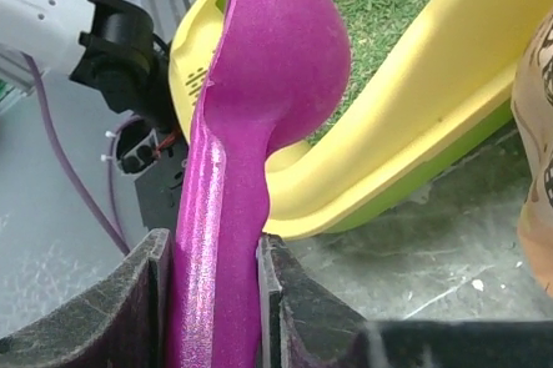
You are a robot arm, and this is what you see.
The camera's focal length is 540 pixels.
Q: Is the gripper's aim off from the scoop at <272, 90> by more than 1.7cm?
a: No b: Yes
A: b
Q: To put the litter box at <431, 105> where the scoop at <272, 90> is, should it go right or left in the photo?
a: right b: left
A: b
Q: Pick farther or closer: relative to the camera, which way must the scoop at <272, 90> move to reach the litter box at <431, 105>?
a: farther b: closer
A: a
